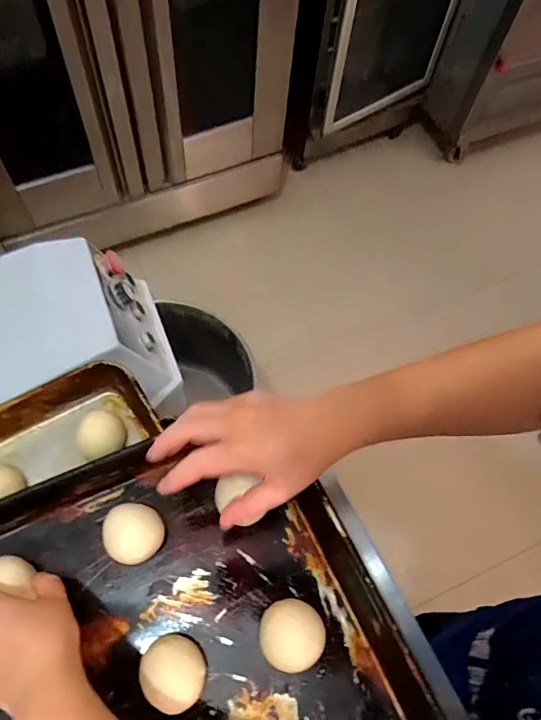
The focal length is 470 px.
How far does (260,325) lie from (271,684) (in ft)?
6.493

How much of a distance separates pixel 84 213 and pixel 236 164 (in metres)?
0.550

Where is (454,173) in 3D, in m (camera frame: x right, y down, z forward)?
(0.713, -0.714, 2.066)

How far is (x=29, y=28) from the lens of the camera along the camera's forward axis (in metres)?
1.137

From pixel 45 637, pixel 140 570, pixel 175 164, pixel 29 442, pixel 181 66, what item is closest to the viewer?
pixel 45 637

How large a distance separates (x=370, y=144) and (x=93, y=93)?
108.7 centimetres

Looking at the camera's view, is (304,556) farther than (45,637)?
Yes

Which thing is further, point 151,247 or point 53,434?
point 151,247

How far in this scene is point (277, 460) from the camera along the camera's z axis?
0.359 metres

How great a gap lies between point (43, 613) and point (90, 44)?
4.435 ft

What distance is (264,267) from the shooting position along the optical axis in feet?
7.041

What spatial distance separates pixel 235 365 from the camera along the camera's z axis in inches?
47.82

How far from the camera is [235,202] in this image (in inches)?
74.20

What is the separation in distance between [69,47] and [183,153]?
17.93 inches

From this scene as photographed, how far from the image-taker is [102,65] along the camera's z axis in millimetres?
1273

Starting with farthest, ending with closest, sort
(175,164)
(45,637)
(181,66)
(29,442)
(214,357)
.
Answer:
1. (175,164)
2. (181,66)
3. (214,357)
4. (29,442)
5. (45,637)

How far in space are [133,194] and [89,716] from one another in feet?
5.189

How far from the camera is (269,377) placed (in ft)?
4.915

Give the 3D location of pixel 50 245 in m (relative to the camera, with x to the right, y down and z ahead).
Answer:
(-0.333, -0.162, 0.691)

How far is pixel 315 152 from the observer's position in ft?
6.154

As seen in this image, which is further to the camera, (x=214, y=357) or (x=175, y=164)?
(x=175, y=164)

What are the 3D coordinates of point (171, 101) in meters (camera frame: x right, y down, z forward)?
(-0.311, -0.747, 1.472)

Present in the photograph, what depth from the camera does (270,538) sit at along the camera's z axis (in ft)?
1.404
